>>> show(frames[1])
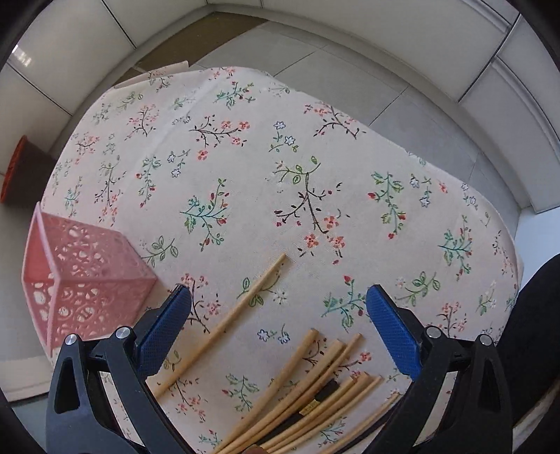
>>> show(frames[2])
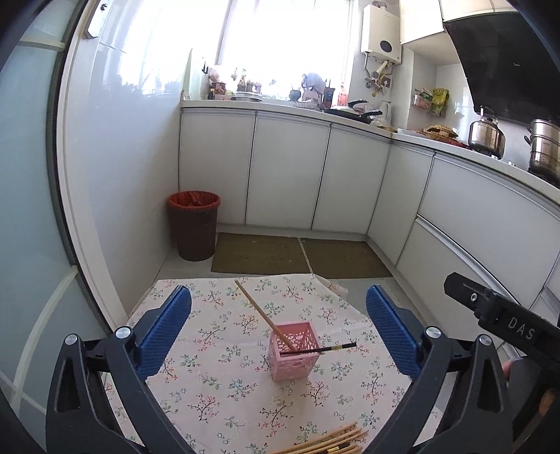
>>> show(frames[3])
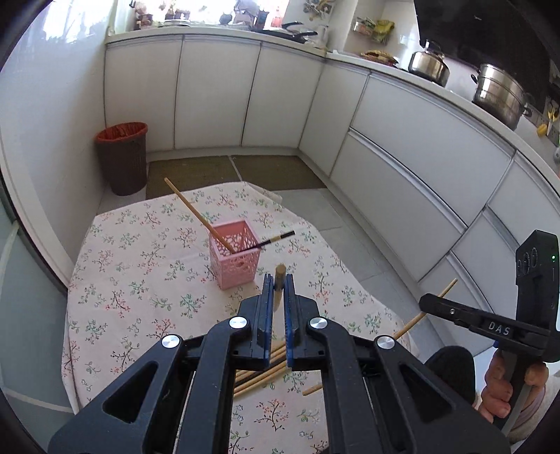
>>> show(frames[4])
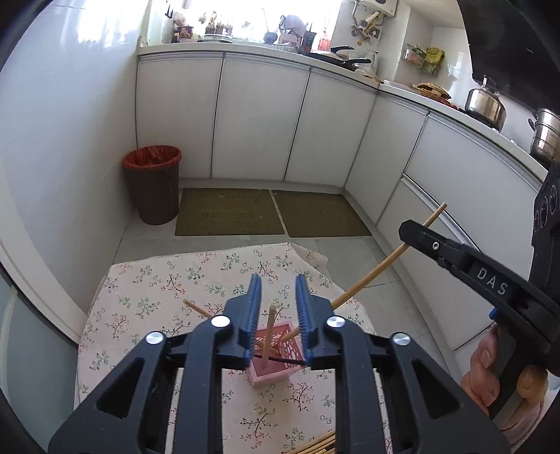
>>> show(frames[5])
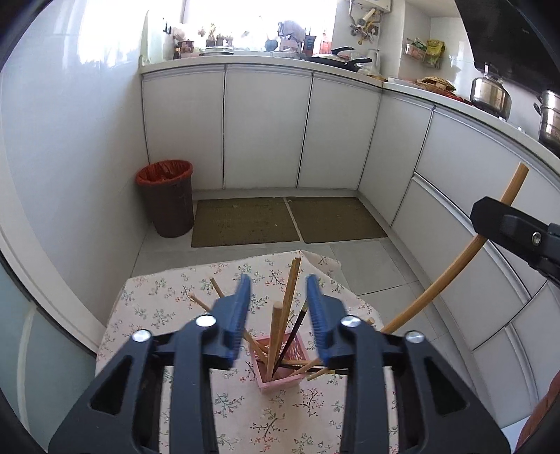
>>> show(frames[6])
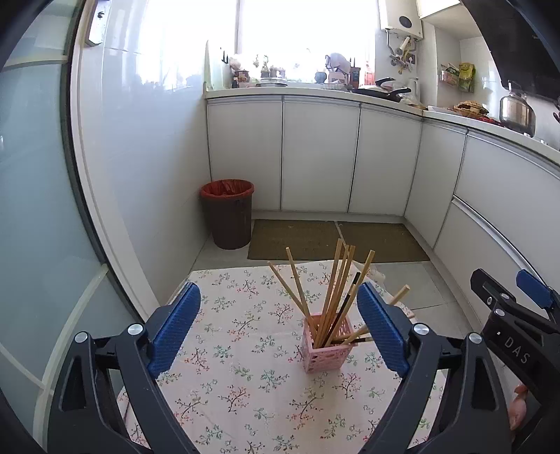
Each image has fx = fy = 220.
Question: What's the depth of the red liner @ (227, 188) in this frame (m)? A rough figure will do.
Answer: Close to 1.12 meters.

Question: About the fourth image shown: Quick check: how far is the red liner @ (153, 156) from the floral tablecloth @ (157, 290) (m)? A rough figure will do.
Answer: Close to 0.73 meters.

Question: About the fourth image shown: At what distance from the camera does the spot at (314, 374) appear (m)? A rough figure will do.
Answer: It's 0.32 meters away.

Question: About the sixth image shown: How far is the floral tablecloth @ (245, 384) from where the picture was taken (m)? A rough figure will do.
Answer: Estimated at 0.31 meters.

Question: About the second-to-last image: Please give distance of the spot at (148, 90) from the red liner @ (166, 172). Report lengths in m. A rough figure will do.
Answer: The distance is about 0.42 meters.

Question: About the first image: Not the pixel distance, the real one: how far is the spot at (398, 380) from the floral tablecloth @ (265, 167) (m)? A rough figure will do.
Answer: Somewhere around 0.21 meters.

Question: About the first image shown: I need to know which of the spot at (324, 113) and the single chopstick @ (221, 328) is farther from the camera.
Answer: Farther: the spot at (324, 113)

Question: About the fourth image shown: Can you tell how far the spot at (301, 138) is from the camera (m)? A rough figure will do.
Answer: 1.04 meters.

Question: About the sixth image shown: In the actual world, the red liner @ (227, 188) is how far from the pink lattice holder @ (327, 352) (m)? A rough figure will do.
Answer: approx 0.99 meters

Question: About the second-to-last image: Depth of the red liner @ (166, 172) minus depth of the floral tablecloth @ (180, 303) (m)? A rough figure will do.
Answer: Something like 0.51 meters.

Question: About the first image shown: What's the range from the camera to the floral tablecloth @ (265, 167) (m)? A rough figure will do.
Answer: Maybe 0.17 meters.

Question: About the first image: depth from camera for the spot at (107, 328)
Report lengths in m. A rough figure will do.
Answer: I'd say 0.12 meters.

